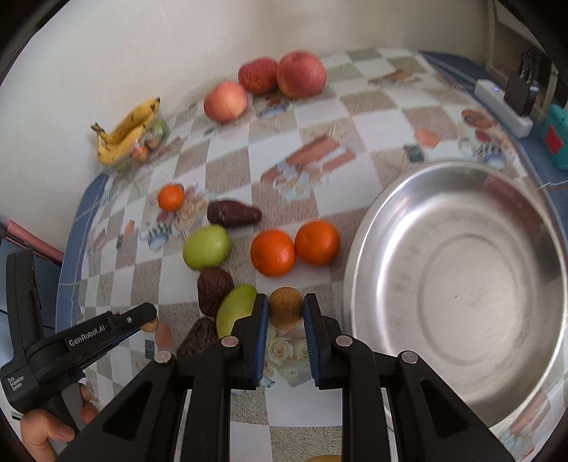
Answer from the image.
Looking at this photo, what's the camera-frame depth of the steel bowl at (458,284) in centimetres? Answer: About 13.5 cm
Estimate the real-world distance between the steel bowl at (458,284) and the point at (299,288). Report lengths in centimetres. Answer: About 14.0 cm
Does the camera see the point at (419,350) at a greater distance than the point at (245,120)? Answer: No
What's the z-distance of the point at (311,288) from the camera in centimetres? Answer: About 17.8 cm
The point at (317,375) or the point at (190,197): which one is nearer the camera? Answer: The point at (317,375)
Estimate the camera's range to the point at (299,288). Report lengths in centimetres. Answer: About 18.1 cm
